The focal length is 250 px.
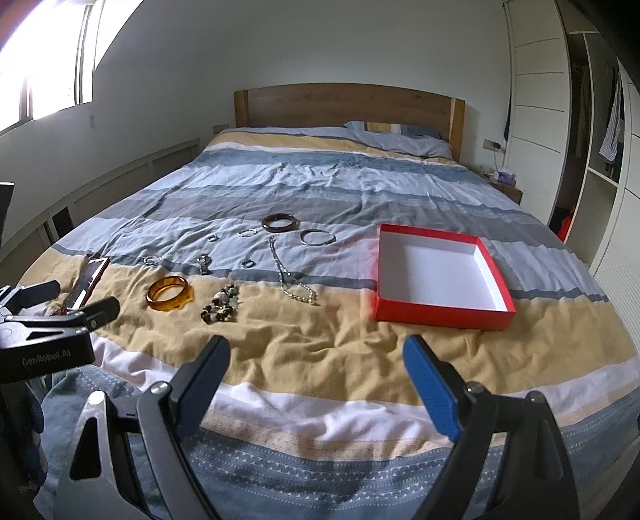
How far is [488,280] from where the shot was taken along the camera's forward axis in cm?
34.8

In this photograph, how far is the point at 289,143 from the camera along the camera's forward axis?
4.531 ft

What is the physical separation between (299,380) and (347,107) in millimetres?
1903

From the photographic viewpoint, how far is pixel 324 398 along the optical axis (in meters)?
0.219

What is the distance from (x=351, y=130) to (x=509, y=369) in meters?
1.644

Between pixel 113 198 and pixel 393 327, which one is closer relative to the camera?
pixel 393 327

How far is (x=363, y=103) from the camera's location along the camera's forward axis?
5.006 feet

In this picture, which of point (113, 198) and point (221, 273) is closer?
point (221, 273)

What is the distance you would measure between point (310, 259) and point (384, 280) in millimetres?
127

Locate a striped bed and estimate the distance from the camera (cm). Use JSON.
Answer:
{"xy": [320, 360], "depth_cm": 25.5}

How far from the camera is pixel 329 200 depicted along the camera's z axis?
0.640m

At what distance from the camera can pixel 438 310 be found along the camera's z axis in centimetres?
27.2

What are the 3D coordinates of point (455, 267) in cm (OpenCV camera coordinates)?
(25.0, -0.3, 39.2)

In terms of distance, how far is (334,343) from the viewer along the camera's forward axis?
0.277 m

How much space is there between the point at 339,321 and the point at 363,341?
0.043 m

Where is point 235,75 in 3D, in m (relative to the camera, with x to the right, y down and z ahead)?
(-0.694, -1.637, 1.514)

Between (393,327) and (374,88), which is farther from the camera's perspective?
(374,88)

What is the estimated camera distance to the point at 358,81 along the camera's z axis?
1463 millimetres

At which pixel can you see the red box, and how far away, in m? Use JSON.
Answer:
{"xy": [442, 308], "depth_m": 0.270}
